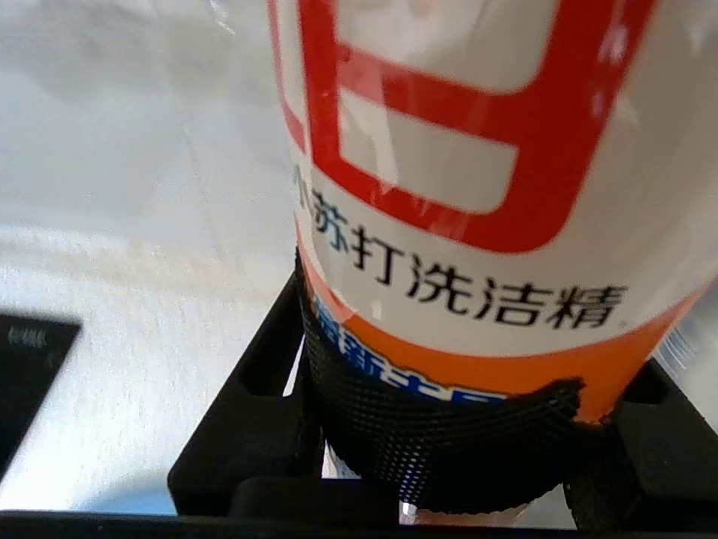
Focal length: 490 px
what is distance of the spot at (43, 417) to the camera
[inches] Answer: about 17.5 inches
what is distance of the spot at (120, 189) to the camera
[inches] Answer: about 18.3 inches
what is distance of the spot at (168, 209) to the camera
[inches] Answer: about 19.0 inches
what is distance of the spot at (606, 480) to the camera
[inches] Answer: about 3.1 inches
what is distance of the spot at (147, 442) to the camera
[inches] Answer: about 17.3 inches
what is distance of the spot at (10, 474) to the camera
[inches] Answer: about 16.3 inches
